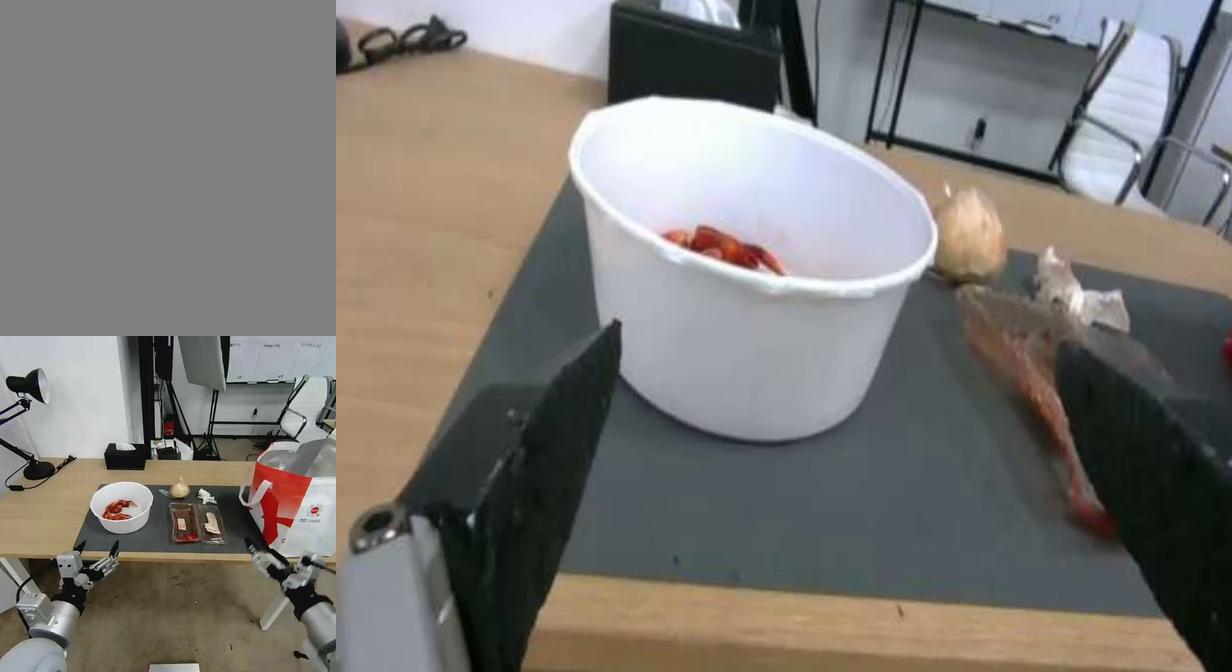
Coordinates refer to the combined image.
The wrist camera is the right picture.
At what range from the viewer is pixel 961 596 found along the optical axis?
28.6cm

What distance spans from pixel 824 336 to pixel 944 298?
0.262 meters

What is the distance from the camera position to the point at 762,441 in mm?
334

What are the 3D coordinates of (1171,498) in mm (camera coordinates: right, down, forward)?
(63, 20, 89)

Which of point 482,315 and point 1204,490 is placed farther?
point 482,315

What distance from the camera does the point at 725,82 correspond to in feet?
2.236

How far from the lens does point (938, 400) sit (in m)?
0.401

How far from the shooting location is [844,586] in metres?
0.276

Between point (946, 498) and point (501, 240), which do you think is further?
point (501, 240)

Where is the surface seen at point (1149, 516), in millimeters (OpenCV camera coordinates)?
(62, 23, 94)

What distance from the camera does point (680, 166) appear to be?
434 mm

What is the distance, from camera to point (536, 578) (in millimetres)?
92

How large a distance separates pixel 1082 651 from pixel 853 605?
0.394 feet

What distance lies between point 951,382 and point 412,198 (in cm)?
43.5

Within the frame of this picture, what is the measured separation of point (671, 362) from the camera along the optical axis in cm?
30.5

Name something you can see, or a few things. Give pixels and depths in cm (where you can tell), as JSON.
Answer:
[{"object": "white bowl", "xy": [747, 276], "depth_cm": 26.2}, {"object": "red shells", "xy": [722, 246]}]

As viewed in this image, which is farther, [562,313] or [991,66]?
[991,66]

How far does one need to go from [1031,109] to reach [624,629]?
347.6 centimetres
